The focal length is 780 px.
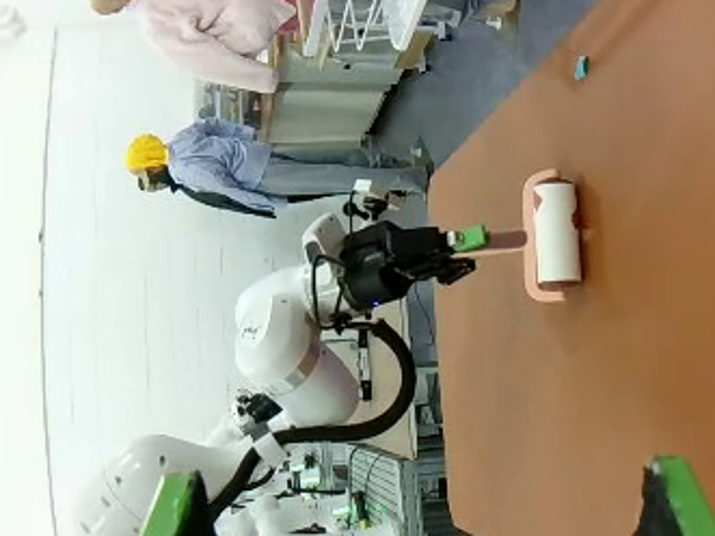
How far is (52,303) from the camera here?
148.15 inches

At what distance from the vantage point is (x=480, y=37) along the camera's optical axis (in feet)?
10.962

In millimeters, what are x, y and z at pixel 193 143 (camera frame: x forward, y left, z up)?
(3376, 728, 546)

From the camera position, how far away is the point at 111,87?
4059 millimetres

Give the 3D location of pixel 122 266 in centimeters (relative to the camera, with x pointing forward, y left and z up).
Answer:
(387.9, 120.5, 0.9)

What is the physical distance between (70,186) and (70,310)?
0.644 meters

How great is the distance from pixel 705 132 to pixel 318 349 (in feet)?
1.645

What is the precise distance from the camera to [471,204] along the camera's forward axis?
3.762 ft

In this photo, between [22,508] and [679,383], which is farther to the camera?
[22,508]

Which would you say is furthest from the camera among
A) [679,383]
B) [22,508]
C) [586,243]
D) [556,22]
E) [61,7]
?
[61,7]

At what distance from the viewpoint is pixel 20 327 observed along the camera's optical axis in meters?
3.707

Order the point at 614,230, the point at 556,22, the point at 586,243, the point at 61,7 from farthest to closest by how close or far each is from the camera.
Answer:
the point at 61,7, the point at 556,22, the point at 586,243, the point at 614,230

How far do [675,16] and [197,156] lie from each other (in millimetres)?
2962

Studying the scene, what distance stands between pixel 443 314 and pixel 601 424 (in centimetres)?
56.6

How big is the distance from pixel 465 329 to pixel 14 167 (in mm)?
3389

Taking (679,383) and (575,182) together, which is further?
(575,182)

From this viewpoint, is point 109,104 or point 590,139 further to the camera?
point 109,104

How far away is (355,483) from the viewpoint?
8.804ft

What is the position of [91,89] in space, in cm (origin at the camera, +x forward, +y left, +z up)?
(402.9, 145.6, 96.5)

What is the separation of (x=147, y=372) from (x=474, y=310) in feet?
9.709

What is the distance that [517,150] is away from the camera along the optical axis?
3.153 ft

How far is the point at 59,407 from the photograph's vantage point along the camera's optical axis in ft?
12.031

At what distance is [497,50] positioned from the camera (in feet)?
10.369
